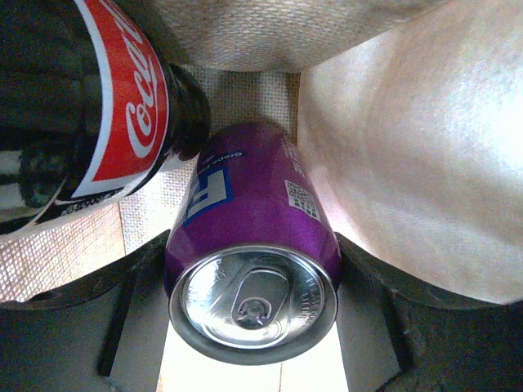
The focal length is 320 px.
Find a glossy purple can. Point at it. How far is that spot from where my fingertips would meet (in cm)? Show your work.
Where the fingertips would meet: pixel (252, 238), depth ≈ 14.9 cm
Glossy purple can: pixel (254, 205), depth ≈ 10.8 cm
Ahead = object depth − fingertip depth = 10.8 − 14.9 = -4.1 cm
Right of the fingertips ≈ 0.1 cm
Down from the fingertips ≈ -1.6 cm
Total distance = √(ahead² + right² + down²) = √((-4.1)² + 0.1² + (-1.6)²) = 4.4 cm
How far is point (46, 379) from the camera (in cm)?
5.9
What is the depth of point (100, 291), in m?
0.079
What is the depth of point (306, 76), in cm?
15.4
